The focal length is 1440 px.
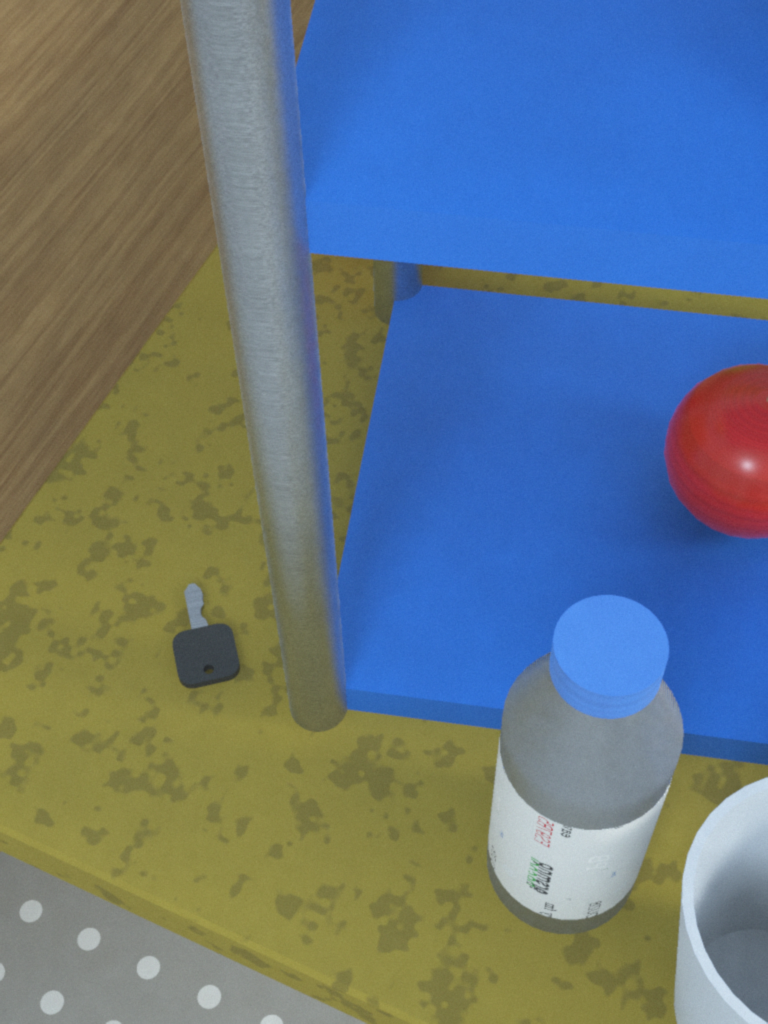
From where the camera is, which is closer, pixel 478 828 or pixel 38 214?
pixel 478 828

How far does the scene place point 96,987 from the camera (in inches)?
48.74

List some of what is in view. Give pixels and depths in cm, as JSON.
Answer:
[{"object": "bottle", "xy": [583, 767], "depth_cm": 39.2}]

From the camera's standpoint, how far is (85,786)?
1.708 ft

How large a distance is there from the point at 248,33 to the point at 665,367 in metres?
0.358

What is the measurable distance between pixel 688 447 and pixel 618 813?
0.169 m

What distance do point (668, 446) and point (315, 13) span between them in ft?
0.775

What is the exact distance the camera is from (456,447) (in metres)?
0.583

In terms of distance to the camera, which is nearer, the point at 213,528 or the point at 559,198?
the point at 559,198

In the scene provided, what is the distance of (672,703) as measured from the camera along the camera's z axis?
0.406 metres

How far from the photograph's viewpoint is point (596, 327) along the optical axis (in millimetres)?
619

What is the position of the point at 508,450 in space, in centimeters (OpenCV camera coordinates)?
(5.0, -2.5, 58.2)

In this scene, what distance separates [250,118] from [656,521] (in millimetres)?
309

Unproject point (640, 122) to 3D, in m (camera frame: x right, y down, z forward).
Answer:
(0.060, -0.092, 0.340)

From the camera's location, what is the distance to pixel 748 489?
1.688 feet

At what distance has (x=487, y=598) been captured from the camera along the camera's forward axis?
543 millimetres

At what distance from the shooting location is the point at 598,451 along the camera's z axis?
0.581m

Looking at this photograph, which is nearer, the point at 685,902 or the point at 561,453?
the point at 685,902
